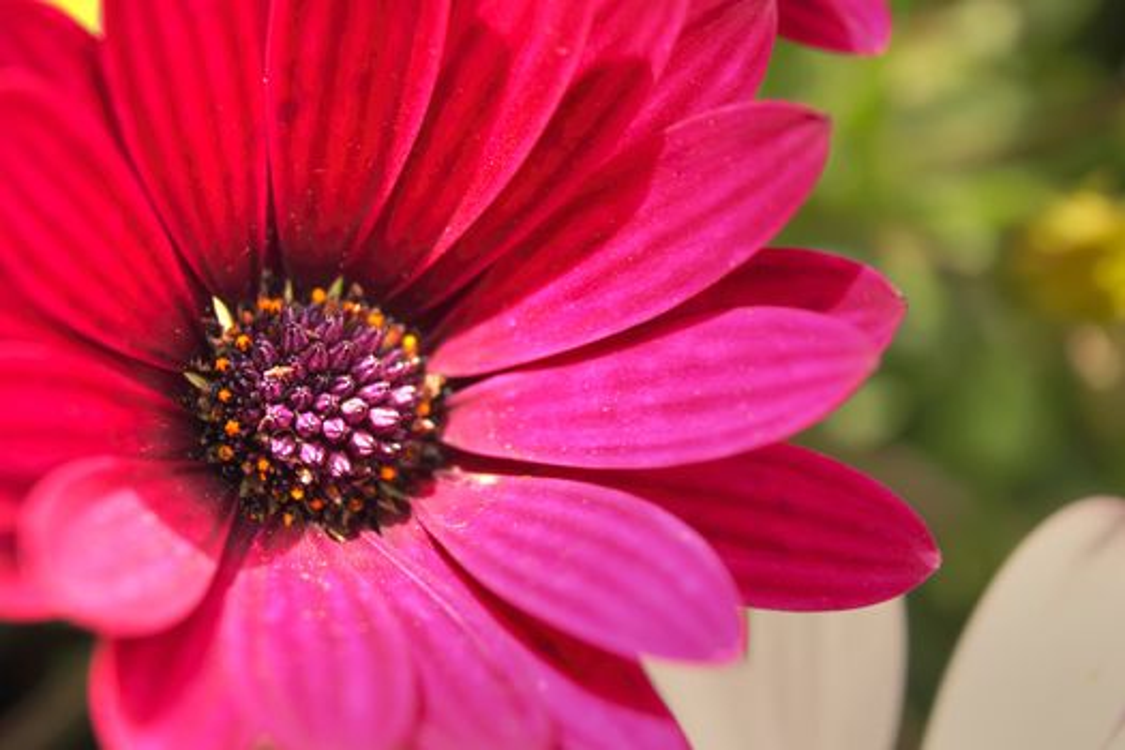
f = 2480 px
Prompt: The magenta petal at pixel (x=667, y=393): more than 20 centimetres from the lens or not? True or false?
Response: False.

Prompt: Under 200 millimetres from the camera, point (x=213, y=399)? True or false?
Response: True.

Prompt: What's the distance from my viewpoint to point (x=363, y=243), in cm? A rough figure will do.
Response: 13 centimetres.

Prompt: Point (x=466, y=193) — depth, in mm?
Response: 124 millimetres.

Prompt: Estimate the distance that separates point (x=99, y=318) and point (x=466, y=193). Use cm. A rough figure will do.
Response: 2 centimetres.

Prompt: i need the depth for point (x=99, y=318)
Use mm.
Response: 114 millimetres.

